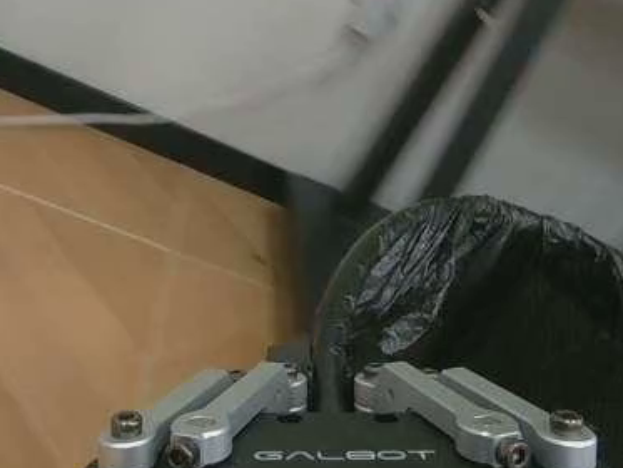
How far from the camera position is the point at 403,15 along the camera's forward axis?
935mm

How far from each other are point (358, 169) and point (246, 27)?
260mm

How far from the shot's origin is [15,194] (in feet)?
2.58

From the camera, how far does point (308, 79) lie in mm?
980

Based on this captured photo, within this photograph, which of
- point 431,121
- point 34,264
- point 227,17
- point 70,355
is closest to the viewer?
point 70,355

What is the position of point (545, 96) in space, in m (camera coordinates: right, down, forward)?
(0.360, -0.213, 1.017)

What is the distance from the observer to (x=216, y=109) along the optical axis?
1.00 meters

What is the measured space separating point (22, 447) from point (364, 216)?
1.865 feet

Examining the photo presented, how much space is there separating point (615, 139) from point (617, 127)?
21 millimetres

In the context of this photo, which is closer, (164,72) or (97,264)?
(97,264)

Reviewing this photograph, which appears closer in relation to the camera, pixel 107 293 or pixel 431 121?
pixel 107 293

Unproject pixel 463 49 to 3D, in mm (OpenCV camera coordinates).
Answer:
(191, -233, 827)

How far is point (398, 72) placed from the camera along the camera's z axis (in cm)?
98.4

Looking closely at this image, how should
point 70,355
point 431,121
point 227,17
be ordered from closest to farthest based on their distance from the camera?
point 70,355
point 227,17
point 431,121

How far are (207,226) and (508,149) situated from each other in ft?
1.64

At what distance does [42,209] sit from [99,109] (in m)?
0.24

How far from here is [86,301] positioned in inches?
27.89

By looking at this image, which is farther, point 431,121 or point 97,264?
point 431,121

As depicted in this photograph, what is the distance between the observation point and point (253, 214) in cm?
101.7

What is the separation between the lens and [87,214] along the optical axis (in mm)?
825

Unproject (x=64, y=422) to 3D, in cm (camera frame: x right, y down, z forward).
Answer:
(-22.0, 16.7, 58.2)

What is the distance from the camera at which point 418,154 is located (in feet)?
3.46

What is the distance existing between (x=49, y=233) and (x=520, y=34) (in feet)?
1.87
